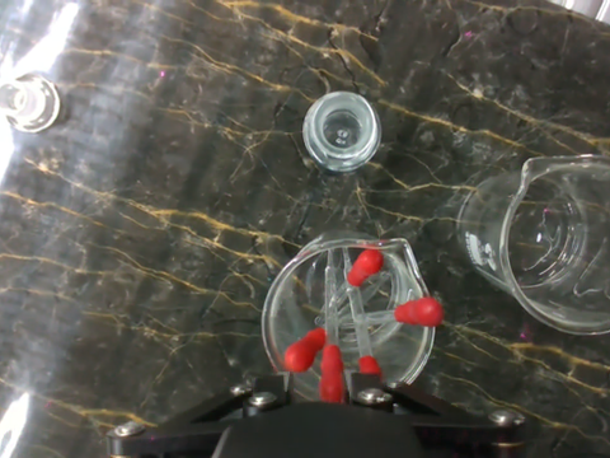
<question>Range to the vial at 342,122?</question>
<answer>12.1 in</answer>
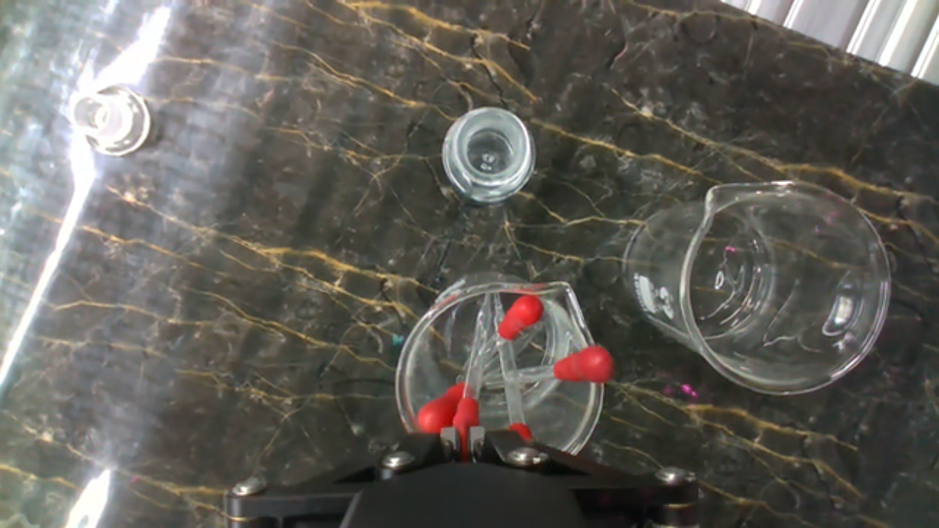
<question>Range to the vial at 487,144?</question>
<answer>11.9 in</answer>
